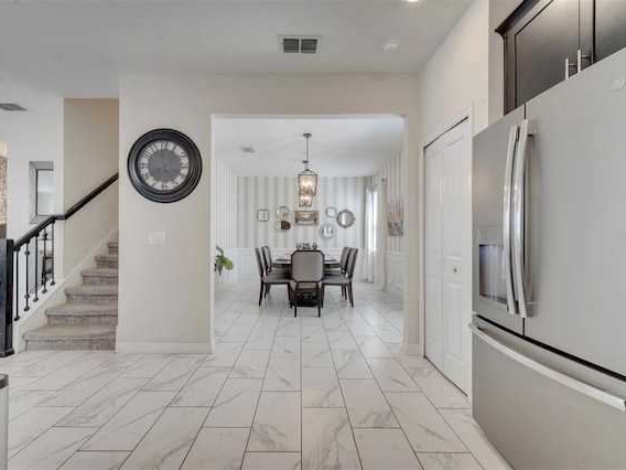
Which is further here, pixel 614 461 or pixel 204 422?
pixel 204 422

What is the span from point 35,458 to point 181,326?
5.28 ft

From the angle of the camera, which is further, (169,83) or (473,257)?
(169,83)

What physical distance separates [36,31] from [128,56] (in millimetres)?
647

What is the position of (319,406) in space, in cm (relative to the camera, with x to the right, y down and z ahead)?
(4, 118, 224)

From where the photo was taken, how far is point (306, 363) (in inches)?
118

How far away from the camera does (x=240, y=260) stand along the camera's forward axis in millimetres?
8646

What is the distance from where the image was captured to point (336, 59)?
2.98 metres

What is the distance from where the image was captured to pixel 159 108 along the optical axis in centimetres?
325

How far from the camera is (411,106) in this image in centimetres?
333

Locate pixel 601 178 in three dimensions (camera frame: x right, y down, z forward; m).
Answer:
(0.97, -0.19, 1.13)

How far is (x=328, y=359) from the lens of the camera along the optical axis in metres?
3.12

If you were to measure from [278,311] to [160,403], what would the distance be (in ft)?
9.47

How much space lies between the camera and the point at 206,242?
3.28 m

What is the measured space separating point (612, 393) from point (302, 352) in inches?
100

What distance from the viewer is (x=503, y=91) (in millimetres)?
2015

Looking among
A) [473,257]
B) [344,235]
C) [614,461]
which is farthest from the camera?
[344,235]

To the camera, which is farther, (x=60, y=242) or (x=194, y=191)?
(x=60, y=242)

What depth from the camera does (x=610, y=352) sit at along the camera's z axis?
1.10m

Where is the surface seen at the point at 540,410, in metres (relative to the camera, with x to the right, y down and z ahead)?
(0.94, 0.73, 1.39)

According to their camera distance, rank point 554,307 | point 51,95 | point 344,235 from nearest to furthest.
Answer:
1. point 554,307
2. point 51,95
3. point 344,235

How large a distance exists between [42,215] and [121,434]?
4430mm

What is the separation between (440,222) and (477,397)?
56.6 inches
